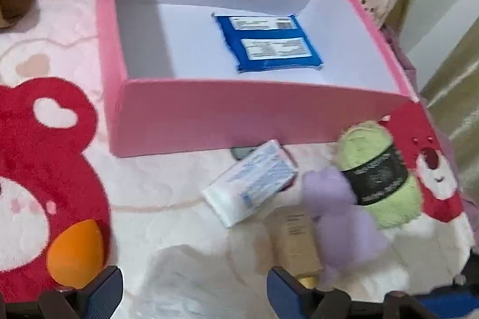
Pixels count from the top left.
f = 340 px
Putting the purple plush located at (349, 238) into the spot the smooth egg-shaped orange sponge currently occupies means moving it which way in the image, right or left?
Left
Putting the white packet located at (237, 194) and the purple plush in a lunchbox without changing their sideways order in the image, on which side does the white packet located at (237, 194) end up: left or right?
Left
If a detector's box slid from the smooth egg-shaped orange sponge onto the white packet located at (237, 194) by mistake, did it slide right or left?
Right
